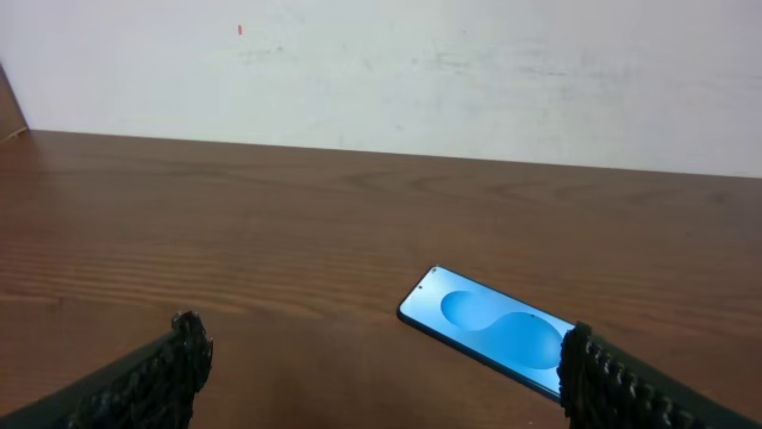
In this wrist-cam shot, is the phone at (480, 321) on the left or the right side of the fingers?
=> right
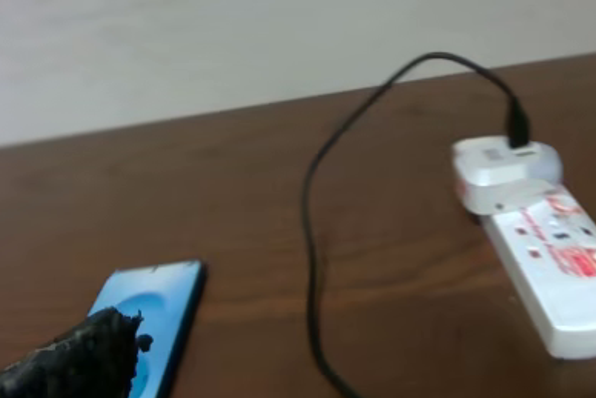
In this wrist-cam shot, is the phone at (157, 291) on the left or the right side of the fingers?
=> left
